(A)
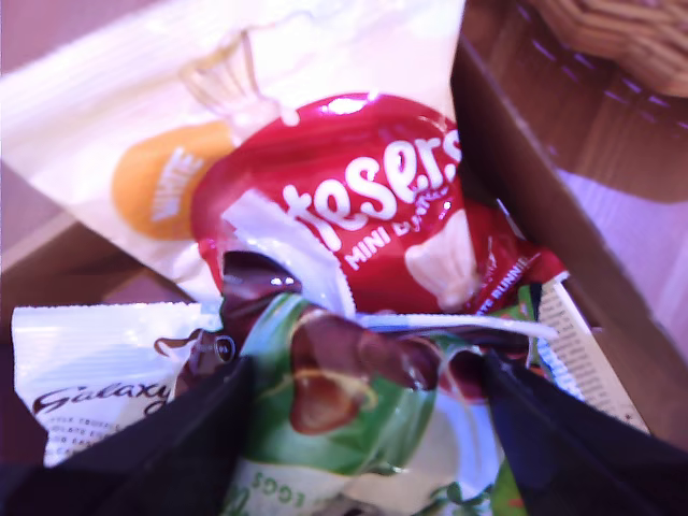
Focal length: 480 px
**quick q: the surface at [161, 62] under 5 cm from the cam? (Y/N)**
N

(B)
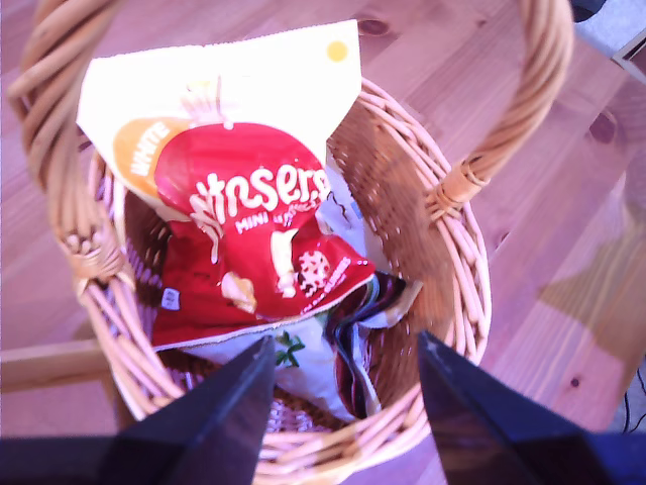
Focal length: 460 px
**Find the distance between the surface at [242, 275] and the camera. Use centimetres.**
21.1

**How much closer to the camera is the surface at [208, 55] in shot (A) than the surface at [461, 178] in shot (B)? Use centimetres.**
8.8

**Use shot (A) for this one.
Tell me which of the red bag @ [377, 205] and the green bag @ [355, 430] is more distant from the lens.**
red bag

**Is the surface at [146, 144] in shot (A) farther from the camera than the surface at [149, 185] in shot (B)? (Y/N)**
N

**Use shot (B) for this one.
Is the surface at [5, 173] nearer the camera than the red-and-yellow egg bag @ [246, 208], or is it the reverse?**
red-and-yellow egg bag @ [246, 208]

